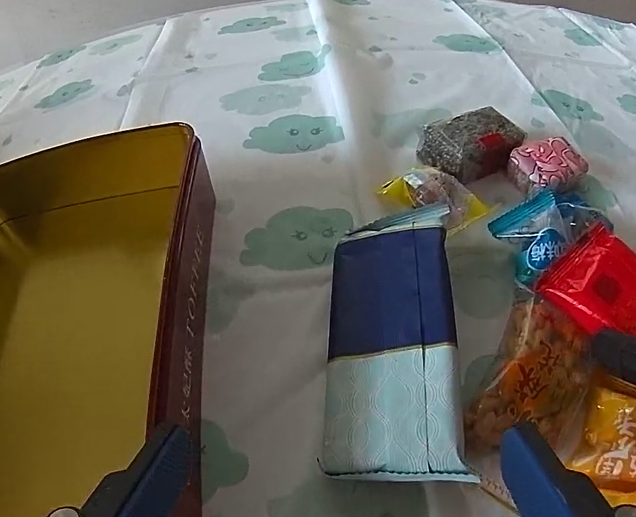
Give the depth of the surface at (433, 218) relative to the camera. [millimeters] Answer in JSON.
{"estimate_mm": 201}

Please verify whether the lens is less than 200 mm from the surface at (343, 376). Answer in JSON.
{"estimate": true}

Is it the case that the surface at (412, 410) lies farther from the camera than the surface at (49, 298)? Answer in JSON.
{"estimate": false}

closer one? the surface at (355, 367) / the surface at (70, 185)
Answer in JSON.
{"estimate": "surface at (355, 367)"}

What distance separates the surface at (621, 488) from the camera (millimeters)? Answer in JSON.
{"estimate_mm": 124}

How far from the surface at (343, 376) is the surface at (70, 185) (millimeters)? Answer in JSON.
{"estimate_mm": 205}

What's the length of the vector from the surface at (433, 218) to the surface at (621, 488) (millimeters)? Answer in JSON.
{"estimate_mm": 145}

